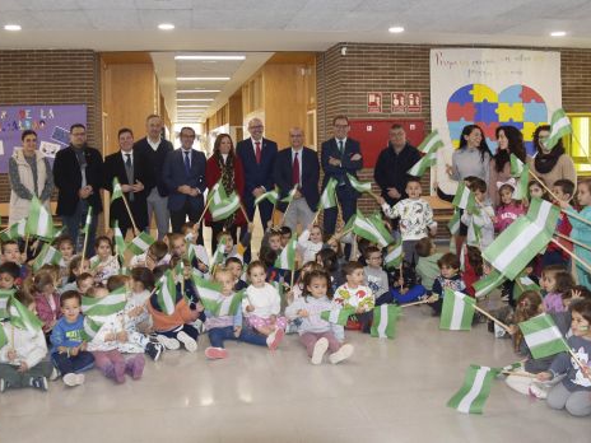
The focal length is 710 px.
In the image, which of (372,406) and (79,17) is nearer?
(372,406)

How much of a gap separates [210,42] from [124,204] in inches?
153

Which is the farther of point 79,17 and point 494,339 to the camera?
point 79,17

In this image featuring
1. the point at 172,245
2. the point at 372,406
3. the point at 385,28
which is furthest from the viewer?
the point at 385,28

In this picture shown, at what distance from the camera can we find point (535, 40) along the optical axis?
1089 centimetres

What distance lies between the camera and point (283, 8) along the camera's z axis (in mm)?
7653

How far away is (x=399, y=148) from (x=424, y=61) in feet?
12.7

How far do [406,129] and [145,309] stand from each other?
269 inches

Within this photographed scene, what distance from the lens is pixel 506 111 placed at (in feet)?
37.6

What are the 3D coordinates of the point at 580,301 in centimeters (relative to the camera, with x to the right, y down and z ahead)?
(159, 44, 404)

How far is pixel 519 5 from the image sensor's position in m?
7.83

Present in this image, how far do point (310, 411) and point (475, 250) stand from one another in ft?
10.4

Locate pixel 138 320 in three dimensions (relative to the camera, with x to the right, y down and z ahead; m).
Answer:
(-1.16, 0.73, 5.19)

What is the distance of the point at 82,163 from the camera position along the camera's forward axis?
7301 mm

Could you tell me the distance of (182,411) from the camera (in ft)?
12.8

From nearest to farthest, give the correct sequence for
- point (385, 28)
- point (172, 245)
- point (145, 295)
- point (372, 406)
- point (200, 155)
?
1. point (372, 406)
2. point (145, 295)
3. point (172, 245)
4. point (200, 155)
5. point (385, 28)

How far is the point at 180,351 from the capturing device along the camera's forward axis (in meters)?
5.13

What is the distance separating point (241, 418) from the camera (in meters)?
3.78

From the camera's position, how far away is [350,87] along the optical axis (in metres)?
10.9

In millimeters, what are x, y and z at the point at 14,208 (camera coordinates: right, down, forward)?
(-2874, -137, 7165)

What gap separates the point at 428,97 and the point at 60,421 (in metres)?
8.75

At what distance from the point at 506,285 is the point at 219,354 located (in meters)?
2.93

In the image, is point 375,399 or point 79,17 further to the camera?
point 79,17
